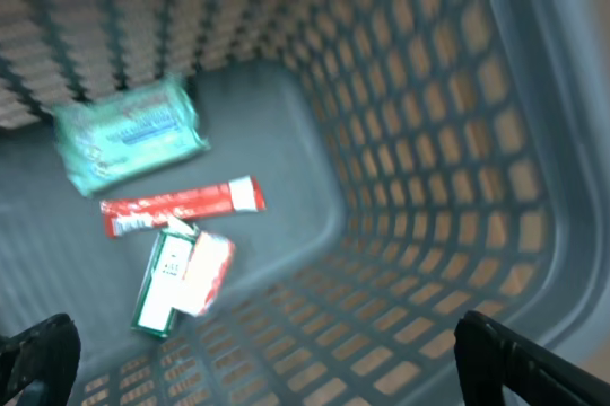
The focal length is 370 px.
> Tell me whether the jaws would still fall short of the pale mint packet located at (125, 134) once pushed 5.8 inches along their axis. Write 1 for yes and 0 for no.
1
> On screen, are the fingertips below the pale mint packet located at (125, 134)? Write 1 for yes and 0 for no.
1
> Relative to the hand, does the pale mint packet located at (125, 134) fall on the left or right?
left
